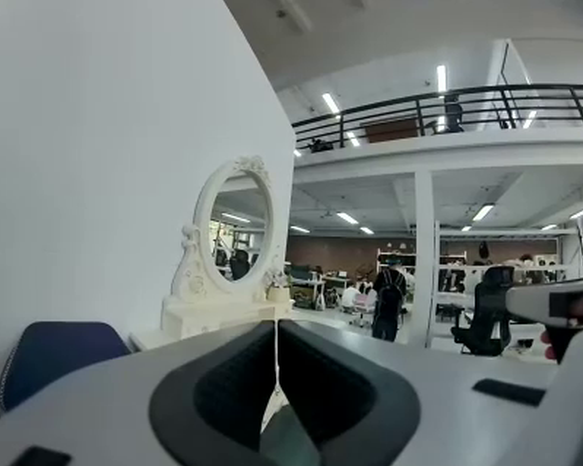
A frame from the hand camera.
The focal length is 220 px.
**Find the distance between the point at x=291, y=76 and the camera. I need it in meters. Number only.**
4.29

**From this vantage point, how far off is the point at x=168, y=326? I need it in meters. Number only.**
0.71

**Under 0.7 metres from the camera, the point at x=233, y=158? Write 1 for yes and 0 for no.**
0

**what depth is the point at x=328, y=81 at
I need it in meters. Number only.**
4.43

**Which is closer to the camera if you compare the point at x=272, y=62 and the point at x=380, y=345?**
point at x=380, y=345

